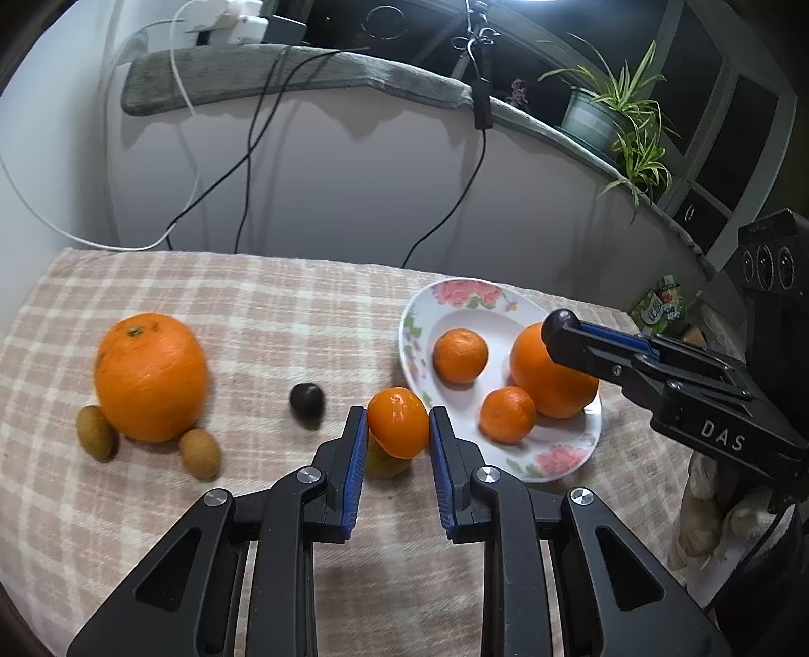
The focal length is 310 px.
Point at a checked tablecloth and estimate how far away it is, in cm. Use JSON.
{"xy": [252, 302], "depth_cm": 22.1}
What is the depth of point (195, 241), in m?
0.370
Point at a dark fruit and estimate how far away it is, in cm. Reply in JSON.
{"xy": [307, 399], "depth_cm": 16.5}
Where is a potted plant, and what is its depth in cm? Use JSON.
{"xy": [607, 111], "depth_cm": 34.2}
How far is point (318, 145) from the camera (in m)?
0.318
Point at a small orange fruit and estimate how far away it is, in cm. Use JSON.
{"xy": [397, 422], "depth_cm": 11.1}
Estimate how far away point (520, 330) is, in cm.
27.0
